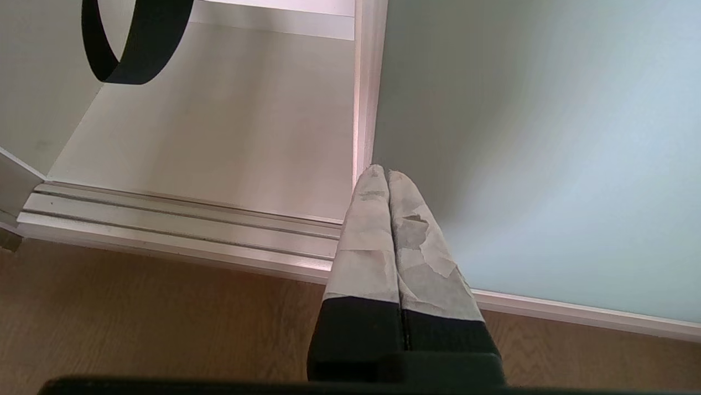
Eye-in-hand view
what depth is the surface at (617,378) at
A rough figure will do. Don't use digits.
twenty-three inches
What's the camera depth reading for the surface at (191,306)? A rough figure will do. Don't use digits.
twenty-three inches
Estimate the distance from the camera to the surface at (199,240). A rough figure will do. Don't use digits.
twenty-three inches
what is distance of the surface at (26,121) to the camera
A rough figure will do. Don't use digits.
twenty-two inches
